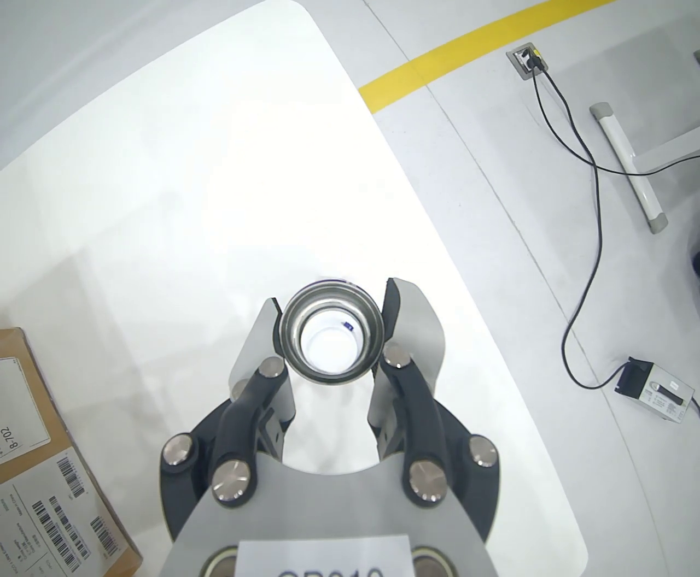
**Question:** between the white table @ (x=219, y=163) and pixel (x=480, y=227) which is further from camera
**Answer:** pixel (x=480, y=227)

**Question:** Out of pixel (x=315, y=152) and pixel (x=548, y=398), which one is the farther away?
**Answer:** pixel (x=548, y=398)

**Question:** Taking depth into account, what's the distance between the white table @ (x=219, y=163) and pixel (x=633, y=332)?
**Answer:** 1.297 metres

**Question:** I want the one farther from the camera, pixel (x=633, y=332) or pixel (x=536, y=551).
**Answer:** pixel (x=633, y=332)

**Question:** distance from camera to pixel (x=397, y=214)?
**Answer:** 0.212 metres

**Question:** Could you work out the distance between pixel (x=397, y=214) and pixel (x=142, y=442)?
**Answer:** 0.270 metres

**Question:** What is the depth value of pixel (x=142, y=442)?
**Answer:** 0.208 metres

